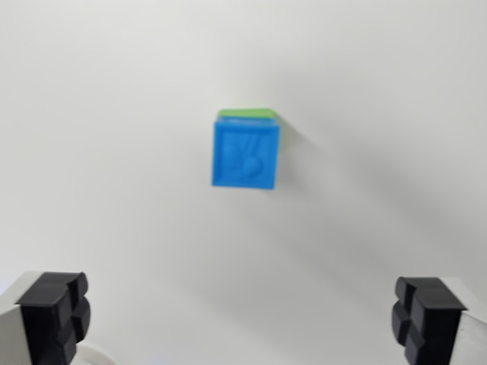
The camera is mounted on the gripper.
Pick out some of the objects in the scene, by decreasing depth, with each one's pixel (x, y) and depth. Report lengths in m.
- green block: [266, 113], 0.376 m
- blue block: [246, 149], 0.314 m

